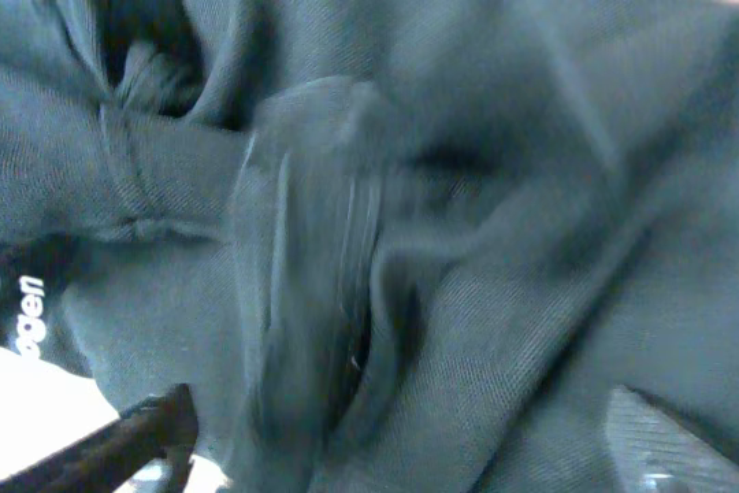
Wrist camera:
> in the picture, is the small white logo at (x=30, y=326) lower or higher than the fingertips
higher
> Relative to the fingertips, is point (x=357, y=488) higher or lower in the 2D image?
lower
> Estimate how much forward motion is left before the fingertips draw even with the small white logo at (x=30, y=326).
5.9 cm
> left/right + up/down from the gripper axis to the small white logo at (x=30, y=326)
13.7 cm to the left, 2.1 cm down
